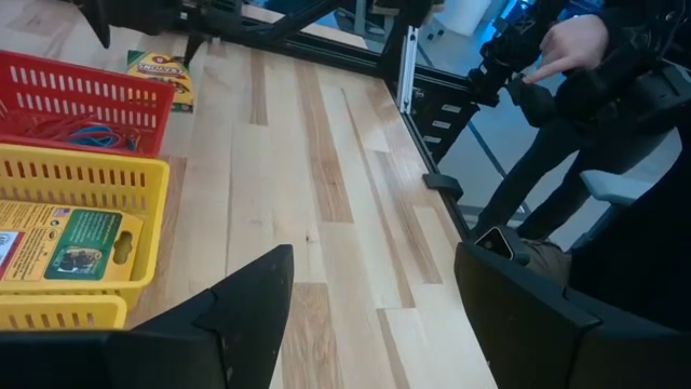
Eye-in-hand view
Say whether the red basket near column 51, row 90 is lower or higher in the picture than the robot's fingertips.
higher
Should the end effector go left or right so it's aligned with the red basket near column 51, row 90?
left
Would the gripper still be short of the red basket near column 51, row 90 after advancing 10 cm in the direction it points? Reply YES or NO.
YES
